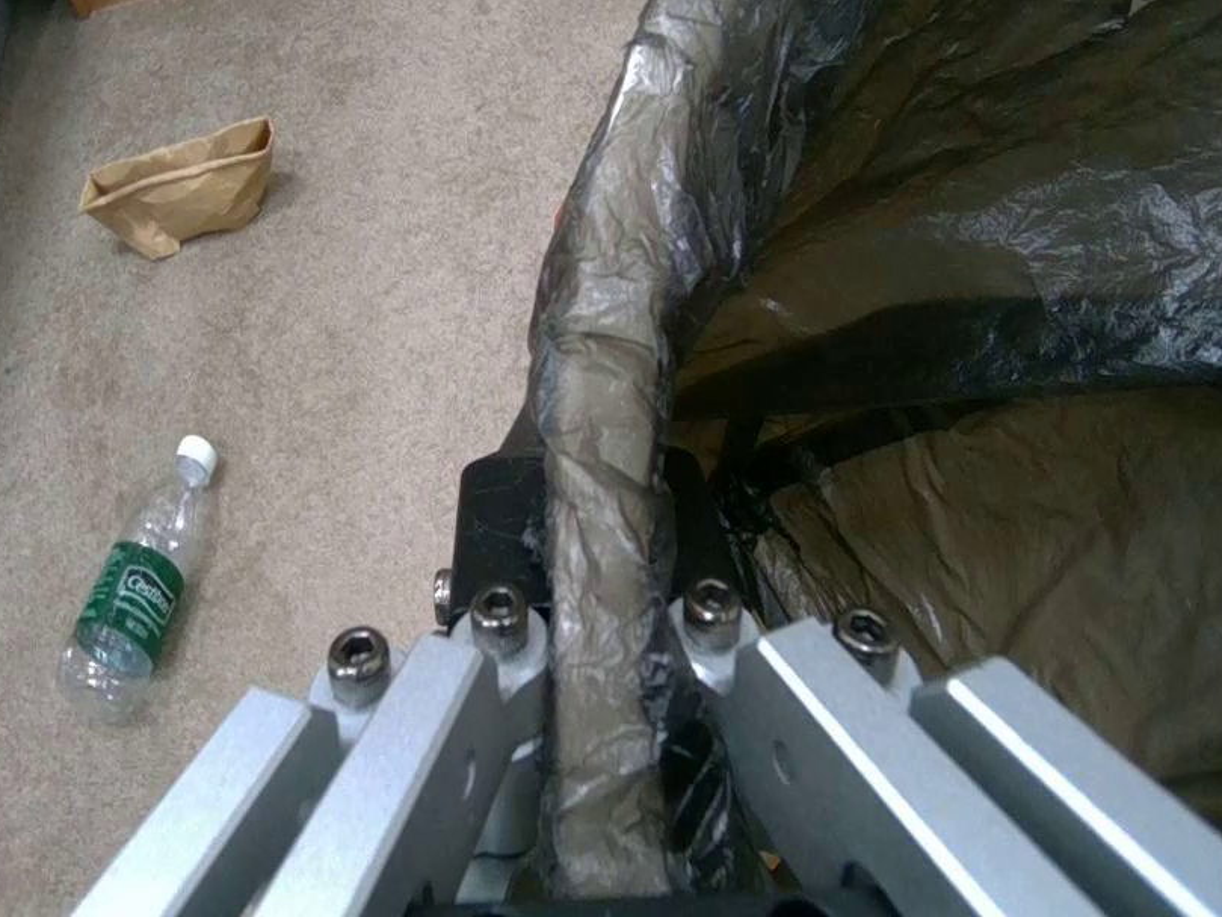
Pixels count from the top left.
- real length of the brown paper bag: 16.8 cm.
- the brown paper bag depth (from camera): 72.1 cm.
